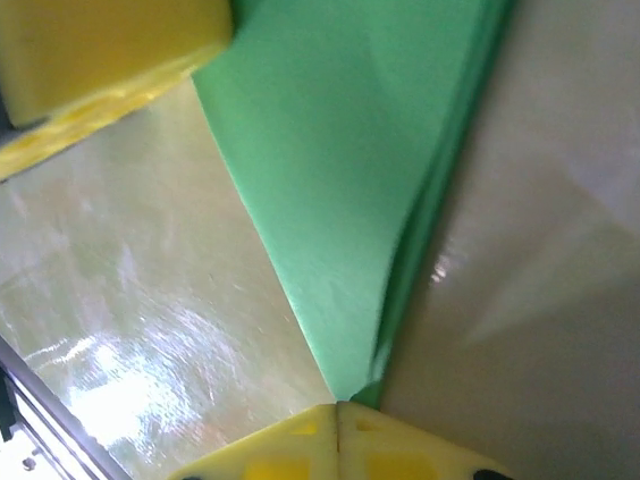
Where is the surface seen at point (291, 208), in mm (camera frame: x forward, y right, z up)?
(86, -6, 6)

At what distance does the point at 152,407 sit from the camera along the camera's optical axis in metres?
0.157

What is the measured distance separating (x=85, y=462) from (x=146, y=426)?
0.348 ft

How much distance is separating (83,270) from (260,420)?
91mm

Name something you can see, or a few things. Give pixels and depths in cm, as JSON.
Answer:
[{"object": "sheet", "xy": [326, 173], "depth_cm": 7.8}]

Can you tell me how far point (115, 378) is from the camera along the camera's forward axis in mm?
171

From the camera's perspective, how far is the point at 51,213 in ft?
0.538

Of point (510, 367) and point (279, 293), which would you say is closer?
point (510, 367)

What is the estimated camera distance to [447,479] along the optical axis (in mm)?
62

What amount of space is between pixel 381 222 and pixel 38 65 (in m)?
0.053

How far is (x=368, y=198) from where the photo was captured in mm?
74

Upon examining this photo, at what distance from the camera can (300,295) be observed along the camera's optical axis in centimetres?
9.1

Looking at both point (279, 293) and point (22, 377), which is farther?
point (22, 377)

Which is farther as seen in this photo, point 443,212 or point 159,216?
point 159,216

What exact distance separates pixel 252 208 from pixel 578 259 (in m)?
0.061

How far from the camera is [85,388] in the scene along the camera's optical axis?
0.197 m

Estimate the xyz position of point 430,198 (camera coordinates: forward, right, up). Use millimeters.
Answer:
(67, 17, 6)

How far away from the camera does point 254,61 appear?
0.081 meters
